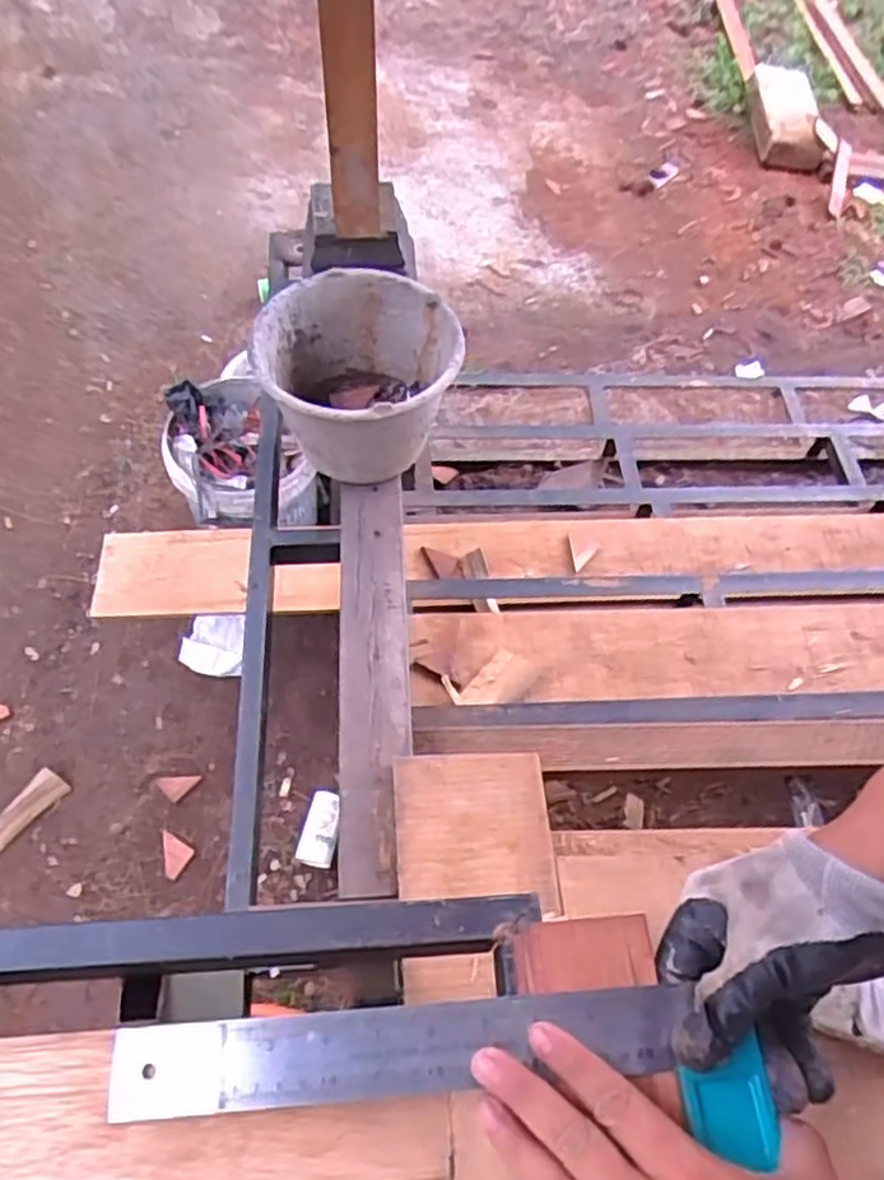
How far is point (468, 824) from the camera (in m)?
0.92
